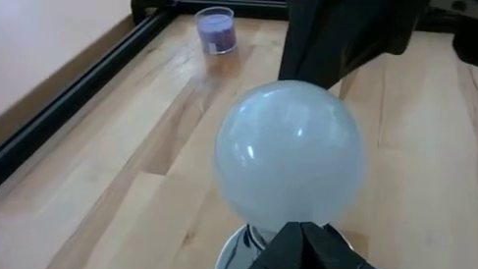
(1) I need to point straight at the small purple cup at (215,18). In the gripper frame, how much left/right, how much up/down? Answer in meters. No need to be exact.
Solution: 0.09 to the left and 0.11 up
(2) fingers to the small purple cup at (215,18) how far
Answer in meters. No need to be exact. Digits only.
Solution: 0.40
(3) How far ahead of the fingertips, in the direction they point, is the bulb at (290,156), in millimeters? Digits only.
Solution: 17
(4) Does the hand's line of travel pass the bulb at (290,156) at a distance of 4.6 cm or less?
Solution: Yes
